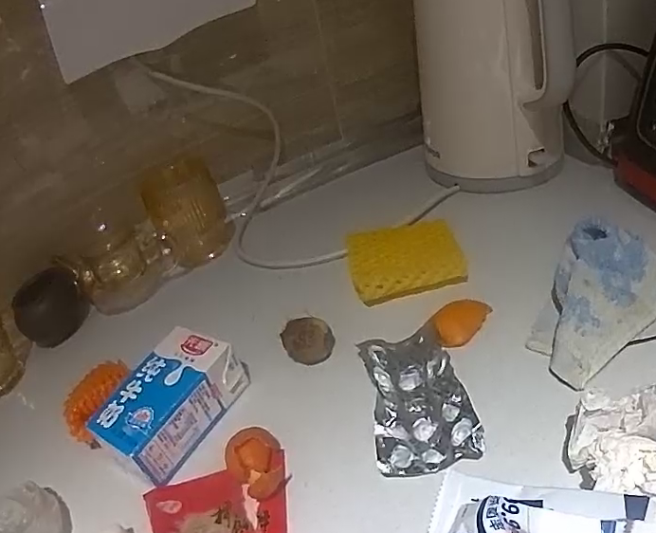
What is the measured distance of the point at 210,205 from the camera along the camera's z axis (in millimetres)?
571

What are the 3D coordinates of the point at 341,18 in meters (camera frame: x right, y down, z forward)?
(0.000, -0.272, 0.605)

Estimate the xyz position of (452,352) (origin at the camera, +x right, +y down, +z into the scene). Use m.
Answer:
(0.086, 0.059, 0.396)

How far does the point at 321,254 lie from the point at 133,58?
275 millimetres

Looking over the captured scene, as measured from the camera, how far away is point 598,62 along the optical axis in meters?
0.524

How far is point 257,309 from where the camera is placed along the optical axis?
0.499m

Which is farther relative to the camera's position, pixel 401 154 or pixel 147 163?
pixel 401 154

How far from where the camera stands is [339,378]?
404 millimetres

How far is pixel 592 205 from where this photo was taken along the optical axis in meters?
0.512

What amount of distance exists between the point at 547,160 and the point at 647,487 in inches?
14.35

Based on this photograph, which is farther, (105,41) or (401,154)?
(401,154)

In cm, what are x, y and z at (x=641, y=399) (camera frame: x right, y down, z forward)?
(17.4, 7.1, 28.7)

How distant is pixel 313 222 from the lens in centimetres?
59.6

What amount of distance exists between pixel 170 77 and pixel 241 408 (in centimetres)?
33.0

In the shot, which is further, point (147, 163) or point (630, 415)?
point (147, 163)

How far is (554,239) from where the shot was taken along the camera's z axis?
478 mm

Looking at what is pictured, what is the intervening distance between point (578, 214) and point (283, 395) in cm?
30.8

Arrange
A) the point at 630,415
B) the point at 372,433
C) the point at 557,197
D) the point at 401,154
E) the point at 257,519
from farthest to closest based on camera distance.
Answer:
the point at 401,154, the point at 557,197, the point at 372,433, the point at 257,519, the point at 630,415

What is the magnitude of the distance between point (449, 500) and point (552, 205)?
1.111 ft

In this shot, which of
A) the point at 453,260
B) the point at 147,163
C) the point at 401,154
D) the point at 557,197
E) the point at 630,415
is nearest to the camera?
the point at 630,415

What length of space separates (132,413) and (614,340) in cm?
32.7

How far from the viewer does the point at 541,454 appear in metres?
0.309

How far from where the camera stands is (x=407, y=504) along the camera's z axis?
0.308 meters
